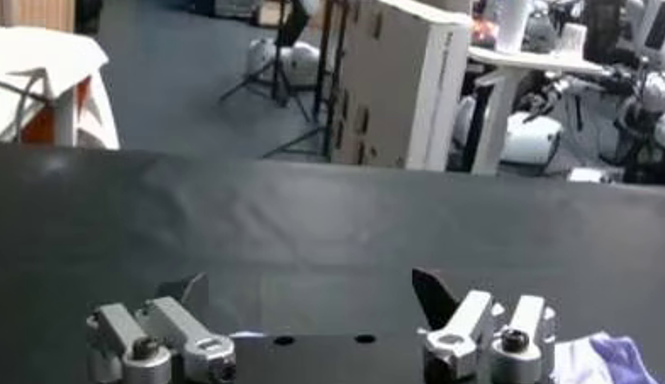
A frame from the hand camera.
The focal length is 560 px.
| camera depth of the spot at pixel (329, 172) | 624 mm |
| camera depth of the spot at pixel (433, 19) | 1309 mm |
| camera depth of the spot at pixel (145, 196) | 512 mm |
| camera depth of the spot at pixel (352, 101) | 1900 mm |
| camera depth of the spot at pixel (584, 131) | 3771 mm |
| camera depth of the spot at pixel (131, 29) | 4794 mm |
